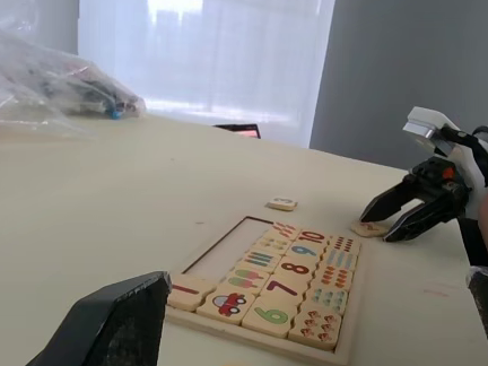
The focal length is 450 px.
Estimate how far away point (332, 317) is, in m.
0.287
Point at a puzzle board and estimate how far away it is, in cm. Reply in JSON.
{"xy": [275, 286], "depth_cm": 31.4}
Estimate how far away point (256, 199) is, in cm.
51.5
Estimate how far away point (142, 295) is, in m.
0.083
